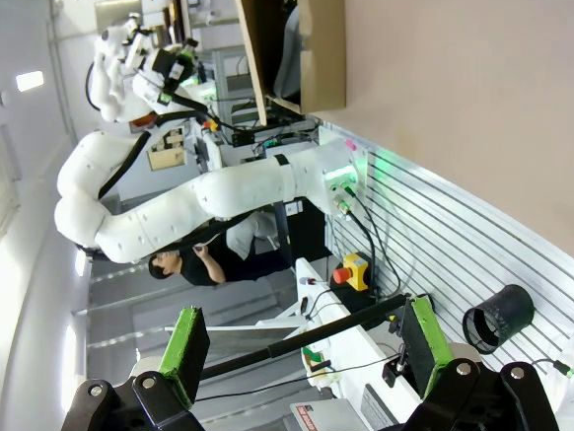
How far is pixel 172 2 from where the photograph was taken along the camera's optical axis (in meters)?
1.945

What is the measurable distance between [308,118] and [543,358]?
2262 mm

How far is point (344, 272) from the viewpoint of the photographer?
0.932 metres

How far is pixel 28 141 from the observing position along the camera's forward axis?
308.9 centimetres

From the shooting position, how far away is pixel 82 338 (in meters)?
3.276

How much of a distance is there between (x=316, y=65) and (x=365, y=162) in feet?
1.125

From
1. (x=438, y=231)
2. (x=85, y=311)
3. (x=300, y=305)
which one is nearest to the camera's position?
(x=438, y=231)

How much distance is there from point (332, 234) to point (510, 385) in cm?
103.1

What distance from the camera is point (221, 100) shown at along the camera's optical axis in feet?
6.985

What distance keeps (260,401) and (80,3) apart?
20.584 feet

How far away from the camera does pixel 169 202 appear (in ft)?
2.510

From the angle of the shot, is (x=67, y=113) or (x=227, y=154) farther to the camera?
(x=67, y=113)

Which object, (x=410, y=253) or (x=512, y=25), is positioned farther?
(x=410, y=253)

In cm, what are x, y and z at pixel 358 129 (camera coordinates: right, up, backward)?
(12.1, 14.5, -59.0)

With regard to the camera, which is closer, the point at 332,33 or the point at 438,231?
the point at 332,33

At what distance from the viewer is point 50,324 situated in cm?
268.2

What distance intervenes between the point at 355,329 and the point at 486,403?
0.835 metres

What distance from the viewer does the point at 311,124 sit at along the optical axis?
2.517m

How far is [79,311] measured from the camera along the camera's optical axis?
3.506m

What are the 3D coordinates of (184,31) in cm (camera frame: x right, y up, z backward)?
(-60.2, 109.8, -188.8)

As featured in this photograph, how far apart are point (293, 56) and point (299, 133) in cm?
195.9

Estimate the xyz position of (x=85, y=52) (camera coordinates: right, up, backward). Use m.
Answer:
(-3.315, 2.704, -4.863)

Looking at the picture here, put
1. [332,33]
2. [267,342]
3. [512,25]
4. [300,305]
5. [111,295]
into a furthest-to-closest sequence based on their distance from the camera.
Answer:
1. [111,295]
2. [300,305]
3. [267,342]
4. [332,33]
5. [512,25]
